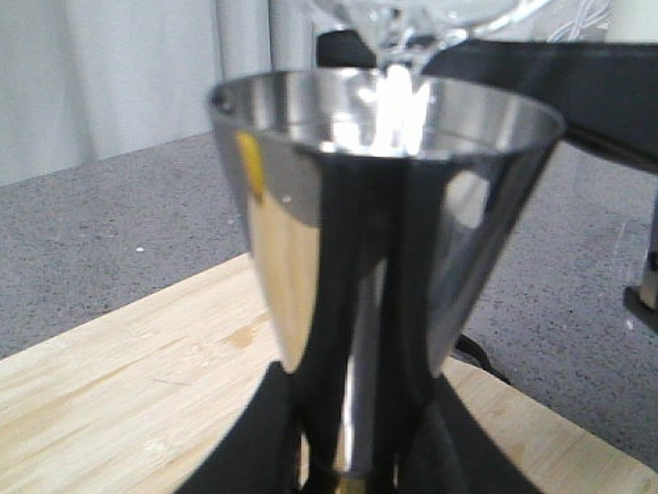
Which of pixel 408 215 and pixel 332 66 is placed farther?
pixel 332 66

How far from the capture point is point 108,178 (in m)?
0.579

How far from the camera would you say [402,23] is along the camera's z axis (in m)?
0.106

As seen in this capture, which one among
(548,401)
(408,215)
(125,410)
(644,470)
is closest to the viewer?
(408,215)

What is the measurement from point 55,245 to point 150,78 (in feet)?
0.716

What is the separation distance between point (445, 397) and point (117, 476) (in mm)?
233

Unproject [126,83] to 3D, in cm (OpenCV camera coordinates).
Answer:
(-19.0, -15.4, 61.8)

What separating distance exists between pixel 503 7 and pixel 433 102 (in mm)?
20

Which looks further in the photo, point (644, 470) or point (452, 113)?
point (644, 470)

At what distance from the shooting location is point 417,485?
0.079 m

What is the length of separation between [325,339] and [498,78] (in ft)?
0.182

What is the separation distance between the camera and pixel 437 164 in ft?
0.220

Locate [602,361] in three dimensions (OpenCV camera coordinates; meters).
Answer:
(0.162, 0.068, 0.384)

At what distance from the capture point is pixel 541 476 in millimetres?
289

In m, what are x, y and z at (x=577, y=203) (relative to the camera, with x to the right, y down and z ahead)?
(0.219, -0.038, 0.564)

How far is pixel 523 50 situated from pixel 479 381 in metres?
0.260

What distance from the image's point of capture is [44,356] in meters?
0.350

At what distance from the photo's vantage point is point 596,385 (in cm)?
36.7

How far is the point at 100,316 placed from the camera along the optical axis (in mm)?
379

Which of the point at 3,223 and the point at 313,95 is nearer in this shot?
the point at 313,95

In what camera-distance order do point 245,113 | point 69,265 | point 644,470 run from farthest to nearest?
point 69,265
point 644,470
point 245,113

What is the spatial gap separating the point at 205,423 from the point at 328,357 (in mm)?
243

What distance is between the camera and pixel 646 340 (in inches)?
15.86
